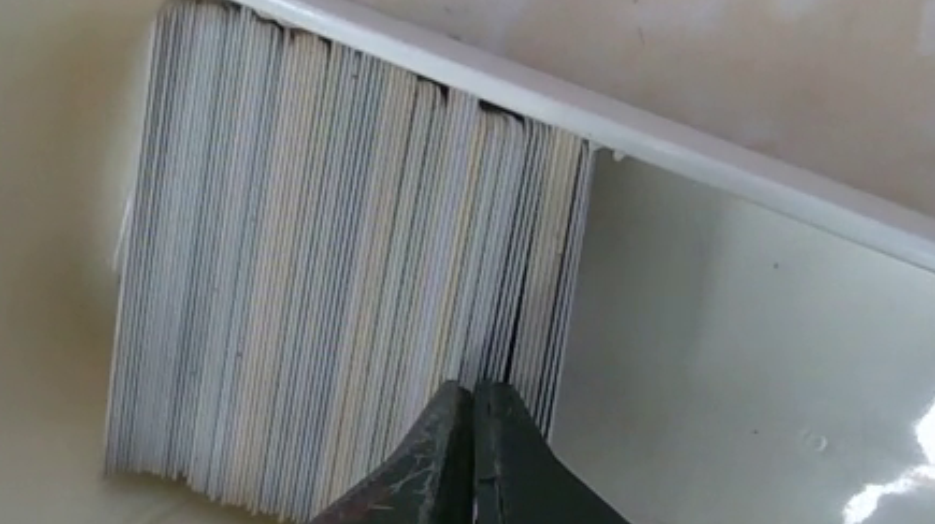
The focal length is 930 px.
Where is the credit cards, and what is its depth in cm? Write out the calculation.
Pixel: (323, 282)
Edges: (125, 237), (568, 311)
Apparent span = sqrt((568 - 125)**2 + (311 - 237)**2) = 449 px
True span ~ 7.5 cm
Depth = focal length * true span / apparent span = 930 * 7.5 / 449 = 15.5 cm
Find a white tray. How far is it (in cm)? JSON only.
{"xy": [880, 454], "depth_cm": 18.7}
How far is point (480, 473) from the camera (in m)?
0.104
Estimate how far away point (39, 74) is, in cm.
17.1
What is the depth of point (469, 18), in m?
0.191
